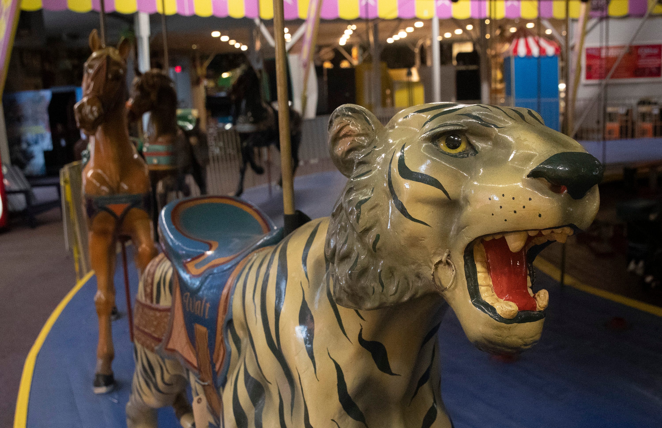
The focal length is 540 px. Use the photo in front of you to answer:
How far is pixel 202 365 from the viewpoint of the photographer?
1038 millimetres

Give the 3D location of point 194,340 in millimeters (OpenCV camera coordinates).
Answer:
(-271, 251, 1073)

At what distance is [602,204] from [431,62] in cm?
386

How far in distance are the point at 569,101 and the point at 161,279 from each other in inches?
98.9

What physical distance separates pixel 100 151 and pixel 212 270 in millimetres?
1558

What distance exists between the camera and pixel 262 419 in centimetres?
84

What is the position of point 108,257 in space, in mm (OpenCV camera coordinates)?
(-982, 192, 2389)

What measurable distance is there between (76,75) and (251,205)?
8.66m

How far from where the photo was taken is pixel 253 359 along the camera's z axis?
865mm

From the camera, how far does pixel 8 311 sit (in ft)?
12.5

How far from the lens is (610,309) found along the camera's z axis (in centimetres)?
291

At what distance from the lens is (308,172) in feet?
13.5

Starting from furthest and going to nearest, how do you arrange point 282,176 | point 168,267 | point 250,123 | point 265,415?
point 250,123
point 168,267
point 282,176
point 265,415

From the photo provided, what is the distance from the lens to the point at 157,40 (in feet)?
29.8

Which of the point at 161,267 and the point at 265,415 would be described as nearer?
the point at 265,415

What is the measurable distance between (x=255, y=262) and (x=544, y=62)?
380 inches

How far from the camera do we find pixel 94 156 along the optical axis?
92.7 inches

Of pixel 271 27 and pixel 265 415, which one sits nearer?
pixel 265 415

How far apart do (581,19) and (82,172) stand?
312 cm

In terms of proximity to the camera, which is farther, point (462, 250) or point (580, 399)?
point (580, 399)

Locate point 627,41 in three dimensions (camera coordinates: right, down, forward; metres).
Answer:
(5.48, -3.19, 10.03)

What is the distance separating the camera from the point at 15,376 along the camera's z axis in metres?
2.81

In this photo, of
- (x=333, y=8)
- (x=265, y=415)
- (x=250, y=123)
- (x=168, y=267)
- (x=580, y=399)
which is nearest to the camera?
(x=265, y=415)
